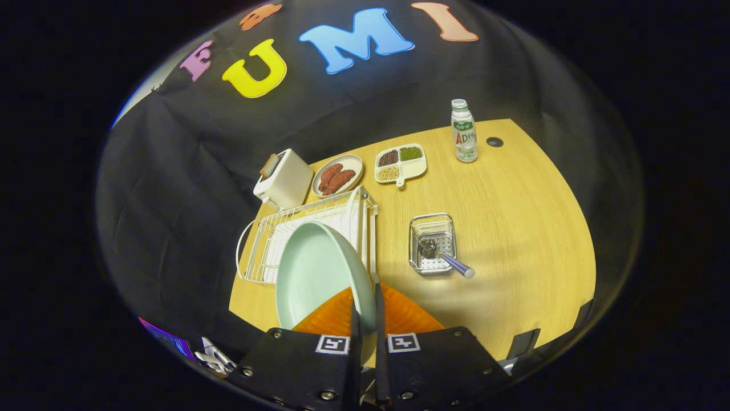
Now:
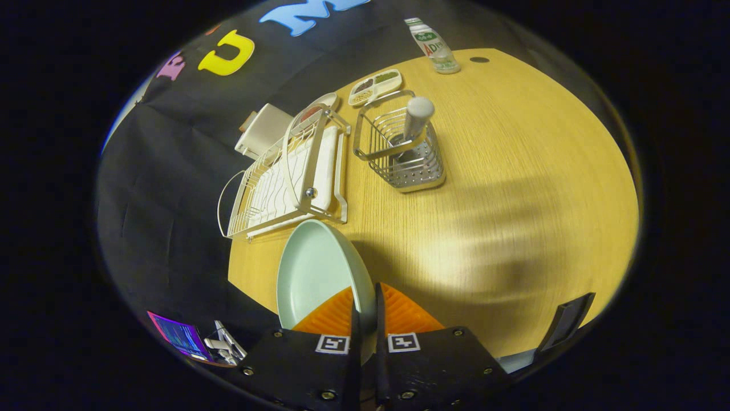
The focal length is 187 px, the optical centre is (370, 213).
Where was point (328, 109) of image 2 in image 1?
[366, 191]
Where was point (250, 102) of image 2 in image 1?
[267, 136]
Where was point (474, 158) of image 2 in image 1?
[474, 255]
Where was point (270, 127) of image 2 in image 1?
[292, 178]
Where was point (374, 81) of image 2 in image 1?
[399, 155]
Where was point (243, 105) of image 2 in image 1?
[258, 137]
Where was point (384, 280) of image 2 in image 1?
hidden
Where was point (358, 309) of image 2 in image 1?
on the gripper
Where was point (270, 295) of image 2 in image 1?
hidden
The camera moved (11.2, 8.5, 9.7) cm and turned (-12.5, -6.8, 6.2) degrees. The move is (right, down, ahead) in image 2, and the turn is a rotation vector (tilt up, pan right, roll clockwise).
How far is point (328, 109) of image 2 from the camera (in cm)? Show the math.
In image 1: (366, 191)
Lens distortion: too large to triangulate
Depth by eye ≈ 30.7 cm
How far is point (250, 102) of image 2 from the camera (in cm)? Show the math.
In image 1: (267, 136)
Lens distortion: too large to triangulate
Depth by eye ≈ 57.2 cm
